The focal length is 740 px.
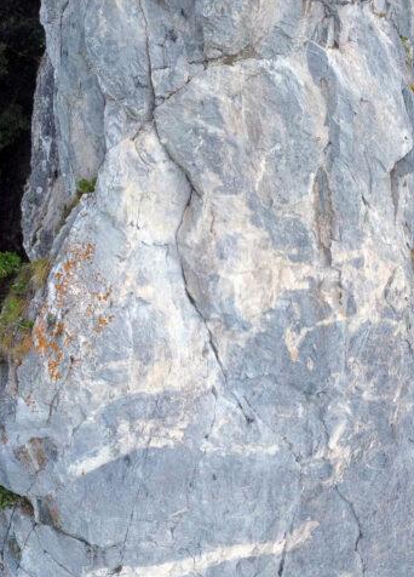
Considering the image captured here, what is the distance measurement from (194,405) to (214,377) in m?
0.61

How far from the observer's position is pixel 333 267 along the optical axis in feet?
45.5

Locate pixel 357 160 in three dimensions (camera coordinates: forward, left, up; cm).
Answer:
(1401, -292, 246)

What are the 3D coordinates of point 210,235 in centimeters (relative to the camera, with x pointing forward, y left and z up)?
(1293, -7, 92)

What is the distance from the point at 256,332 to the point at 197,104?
4156 mm

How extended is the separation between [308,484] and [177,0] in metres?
9.35

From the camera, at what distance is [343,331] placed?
1406cm

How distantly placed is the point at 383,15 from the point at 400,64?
1.11m

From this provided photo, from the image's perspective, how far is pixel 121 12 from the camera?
12748mm

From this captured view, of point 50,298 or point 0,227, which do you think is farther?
point 0,227

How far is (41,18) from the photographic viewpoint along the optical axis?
1348 centimetres

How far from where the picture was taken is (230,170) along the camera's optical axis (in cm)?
1290

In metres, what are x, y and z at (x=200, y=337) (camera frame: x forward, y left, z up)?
(13.12, 0.10, -0.87)

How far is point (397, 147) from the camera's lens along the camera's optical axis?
14746 mm

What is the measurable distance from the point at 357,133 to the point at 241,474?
6.82 metres

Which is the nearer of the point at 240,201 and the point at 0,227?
the point at 240,201

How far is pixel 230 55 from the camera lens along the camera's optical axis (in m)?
12.9

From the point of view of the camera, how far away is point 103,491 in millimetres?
13136

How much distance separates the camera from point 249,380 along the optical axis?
44.4ft

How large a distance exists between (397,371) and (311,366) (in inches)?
93.7
